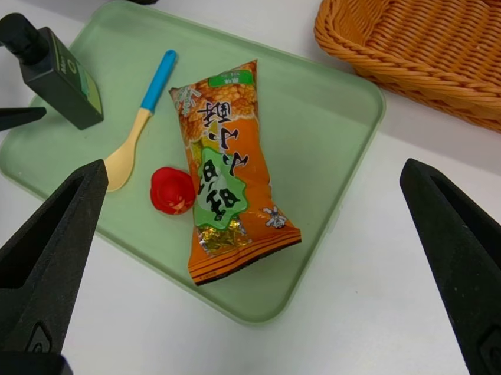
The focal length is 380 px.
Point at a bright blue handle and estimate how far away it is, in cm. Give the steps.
Position in the image: (170, 55)
Edge pixels: (146, 109), (173, 50)
Size in the image = √((173 − 146)² + (109 − 50)²) = 65 px
True size ≈ 7.6 cm
Distance from the camera = focal length × true size ÷ size in the image = 380 × 7.6 ÷ 65 = 44.4 cm
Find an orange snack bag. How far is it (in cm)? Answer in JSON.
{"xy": [244, 230], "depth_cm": 32.5}
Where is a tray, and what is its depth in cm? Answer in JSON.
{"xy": [320, 104], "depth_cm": 39.9}
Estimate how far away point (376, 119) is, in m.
0.38
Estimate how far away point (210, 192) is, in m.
0.33
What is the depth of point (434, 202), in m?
0.10
